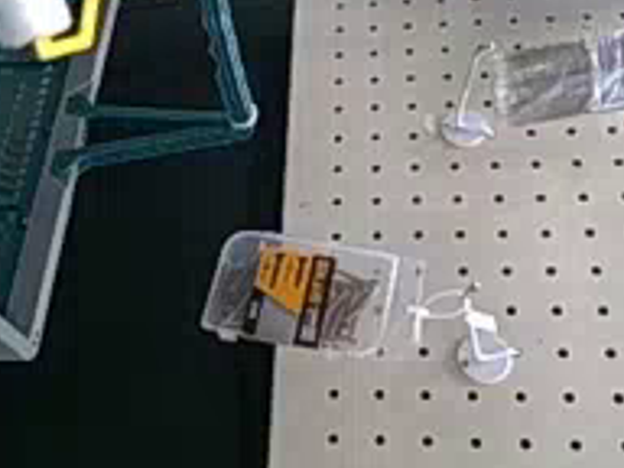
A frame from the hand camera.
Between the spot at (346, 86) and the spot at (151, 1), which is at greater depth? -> The spot at (151, 1), by depth.
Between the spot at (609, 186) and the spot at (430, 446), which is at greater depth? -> The spot at (609, 186), by depth.
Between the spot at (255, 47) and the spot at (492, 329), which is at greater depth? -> The spot at (255, 47), by depth.
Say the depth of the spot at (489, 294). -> 48.5 cm, roughly.
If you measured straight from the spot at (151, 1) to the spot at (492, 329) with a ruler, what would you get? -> My estimate is 47.3 cm.
